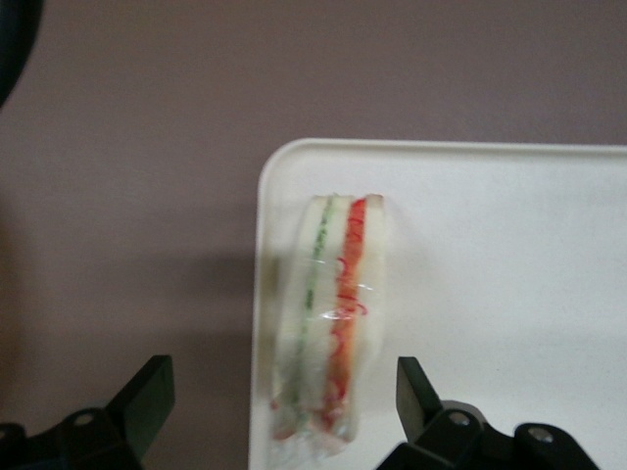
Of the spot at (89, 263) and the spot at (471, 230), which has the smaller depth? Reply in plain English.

The nearer one is the spot at (471, 230).

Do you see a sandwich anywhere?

yes

